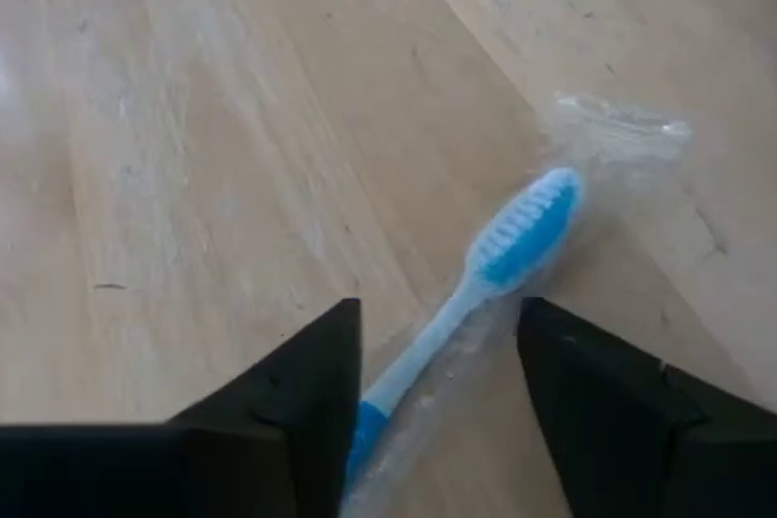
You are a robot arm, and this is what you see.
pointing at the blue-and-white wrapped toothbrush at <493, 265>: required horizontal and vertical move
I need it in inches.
0.4 inches to the right, 0.5 inches up
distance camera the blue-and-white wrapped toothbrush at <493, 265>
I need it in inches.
3.9 inches
